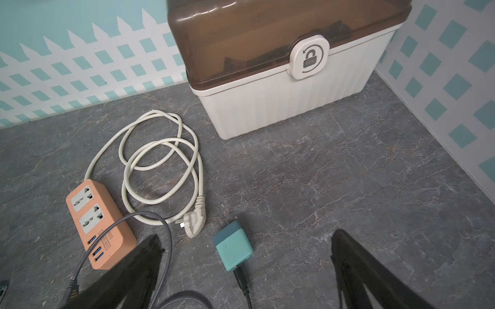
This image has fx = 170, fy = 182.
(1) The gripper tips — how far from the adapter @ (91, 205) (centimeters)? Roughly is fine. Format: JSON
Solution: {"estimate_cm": 33}
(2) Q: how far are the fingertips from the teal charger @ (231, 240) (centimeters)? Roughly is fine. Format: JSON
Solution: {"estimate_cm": 16}
